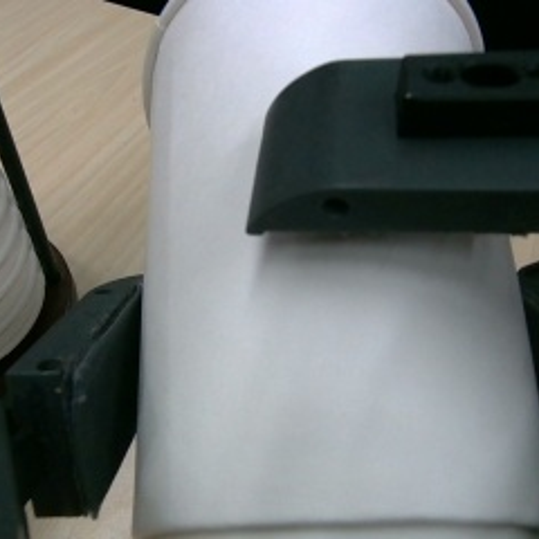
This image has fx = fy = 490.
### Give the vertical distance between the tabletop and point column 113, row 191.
0.000 m

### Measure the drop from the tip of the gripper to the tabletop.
0.107 m

